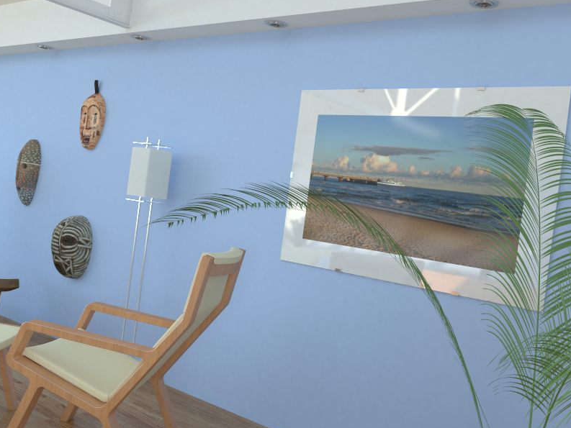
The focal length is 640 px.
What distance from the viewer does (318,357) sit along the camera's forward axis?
3.31 meters

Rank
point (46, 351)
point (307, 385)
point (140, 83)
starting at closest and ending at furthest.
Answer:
1. point (46, 351)
2. point (307, 385)
3. point (140, 83)

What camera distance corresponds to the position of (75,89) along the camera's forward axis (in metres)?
4.90

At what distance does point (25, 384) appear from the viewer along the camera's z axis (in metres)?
3.72

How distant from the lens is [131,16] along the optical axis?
13.7 ft

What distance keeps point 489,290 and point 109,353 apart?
1.80 metres

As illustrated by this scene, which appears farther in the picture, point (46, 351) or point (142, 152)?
point (142, 152)

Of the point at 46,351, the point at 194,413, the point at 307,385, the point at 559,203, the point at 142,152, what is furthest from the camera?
the point at 142,152

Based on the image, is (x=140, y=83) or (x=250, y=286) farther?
(x=140, y=83)

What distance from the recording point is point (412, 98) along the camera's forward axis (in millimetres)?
3050

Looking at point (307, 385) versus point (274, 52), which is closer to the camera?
point (307, 385)

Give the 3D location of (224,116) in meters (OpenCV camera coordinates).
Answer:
(-0.37, -0.59, 3.87)

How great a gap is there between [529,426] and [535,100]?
5.03 ft

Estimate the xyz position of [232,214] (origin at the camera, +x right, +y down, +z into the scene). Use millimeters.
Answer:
(-313, 0, 3766)

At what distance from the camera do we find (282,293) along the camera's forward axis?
3.48 m

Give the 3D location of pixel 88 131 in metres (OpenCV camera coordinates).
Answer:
(-1.43, -0.60, 4.69)

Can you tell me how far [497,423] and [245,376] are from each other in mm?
1449

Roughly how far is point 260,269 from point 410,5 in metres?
1.61

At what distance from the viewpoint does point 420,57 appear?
305 cm

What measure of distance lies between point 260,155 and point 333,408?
1439 millimetres

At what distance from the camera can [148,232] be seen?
406cm

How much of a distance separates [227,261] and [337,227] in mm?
772

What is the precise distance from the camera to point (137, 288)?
427 cm
